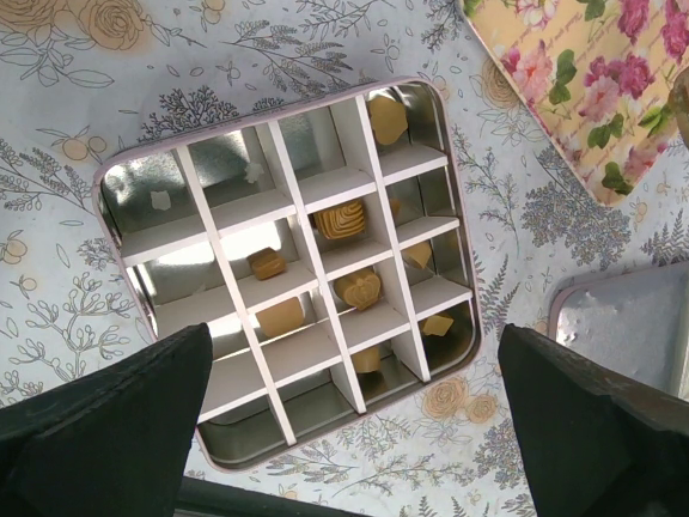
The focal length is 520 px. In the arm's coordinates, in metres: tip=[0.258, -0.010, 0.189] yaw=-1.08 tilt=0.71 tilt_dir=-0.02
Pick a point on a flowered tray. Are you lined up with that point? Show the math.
Flowered tray: at (591, 49)
Spot straight below the gripper: (247, 234)
Error right in the picture ≈ 0.247 m
Error up in the picture ≈ 0.115 m
Picture right, in the arm's axes = (cos(yaw), sin(yaw)) = (cos(-1.08), sin(-1.08)) = (0.471, -0.882)
Picture up, in the arm's axes = (-sin(yaw), cos(yaw)) = (0.882, 0.471)
Move = error right × picture right + error up × picture up = 0.247 × (0.471, -0.882) + 0.115 × (0.882, 0.471) = (0.218, -0.164) m
Target = tip + move = (0.258, -0.010) + (0.218, -0.164) = (0.476, -0.174) m
Distance to move = √(0.218² + (-0.164)²) = 0.273 m
Lined up (within 0.02 m)? 0.273 ≥ 0.02, so no
